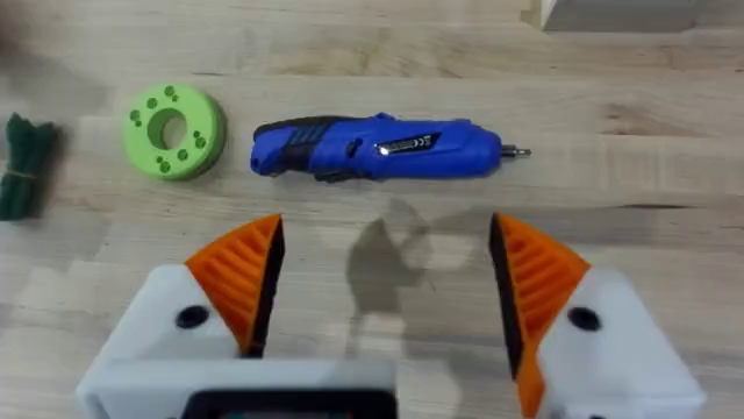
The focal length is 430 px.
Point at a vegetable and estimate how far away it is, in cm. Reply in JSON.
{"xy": [23, 163], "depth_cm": 39.2}
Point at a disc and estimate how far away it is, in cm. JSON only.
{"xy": [174, 132], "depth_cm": 39.5}
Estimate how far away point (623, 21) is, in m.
0.344
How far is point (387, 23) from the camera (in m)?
0.384
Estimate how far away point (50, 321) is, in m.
0.393
